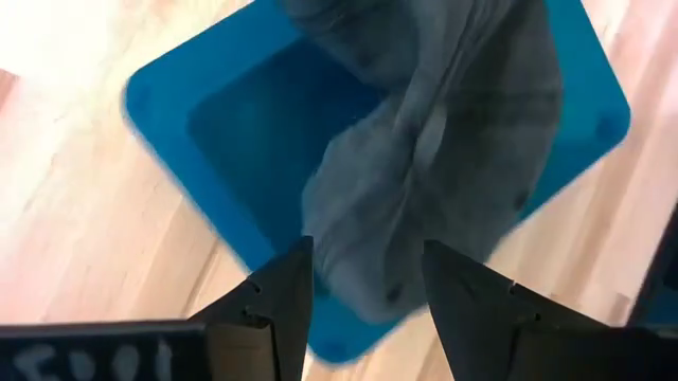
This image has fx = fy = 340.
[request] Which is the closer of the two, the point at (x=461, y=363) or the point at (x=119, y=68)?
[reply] the point at (x=461, y=363)
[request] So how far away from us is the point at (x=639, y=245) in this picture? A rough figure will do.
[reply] 314 millimeters
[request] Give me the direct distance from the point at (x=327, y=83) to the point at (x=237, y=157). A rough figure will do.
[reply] 76 millimeters
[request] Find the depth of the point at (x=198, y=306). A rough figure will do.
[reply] 228 millimeters
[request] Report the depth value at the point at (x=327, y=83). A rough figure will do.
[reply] 225 millimeters
